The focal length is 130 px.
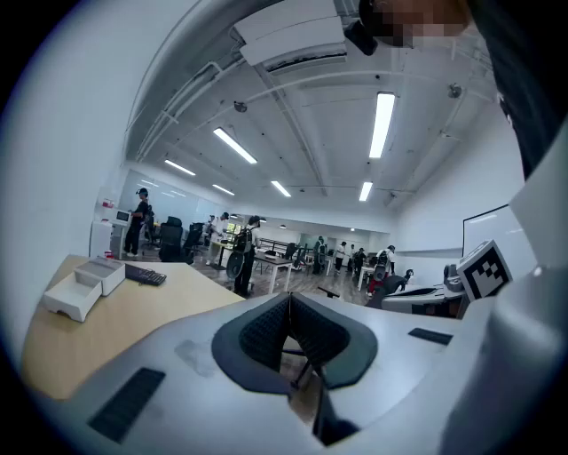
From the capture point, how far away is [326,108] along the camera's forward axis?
1.83 metres

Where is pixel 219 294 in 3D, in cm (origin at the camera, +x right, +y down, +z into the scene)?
(-41.3, 41.4, 71.8)

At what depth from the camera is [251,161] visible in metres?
2.84

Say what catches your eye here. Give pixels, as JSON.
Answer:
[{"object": "box", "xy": [76, 294]}]

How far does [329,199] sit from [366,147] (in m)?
2.77

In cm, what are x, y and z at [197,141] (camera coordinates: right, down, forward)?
(-281.8, -267.3, 332.5)

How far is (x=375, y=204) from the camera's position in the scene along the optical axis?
175.53 inches

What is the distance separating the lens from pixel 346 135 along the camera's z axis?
2.30 metres

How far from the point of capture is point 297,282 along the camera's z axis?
372.5cm

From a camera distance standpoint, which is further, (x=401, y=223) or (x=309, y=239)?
(x=309, y=239)

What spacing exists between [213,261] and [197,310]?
356.7 centimetres

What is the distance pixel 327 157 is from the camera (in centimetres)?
314.1

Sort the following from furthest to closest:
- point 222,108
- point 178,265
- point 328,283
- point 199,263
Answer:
point 328,283 > point 199,263 > point 222,108 > point 178,265

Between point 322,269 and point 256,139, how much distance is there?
17.518ft

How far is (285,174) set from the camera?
4.67 meters

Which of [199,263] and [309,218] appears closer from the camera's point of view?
[199,263]

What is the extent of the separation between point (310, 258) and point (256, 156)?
4.27m

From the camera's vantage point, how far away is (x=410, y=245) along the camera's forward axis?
9.181ft
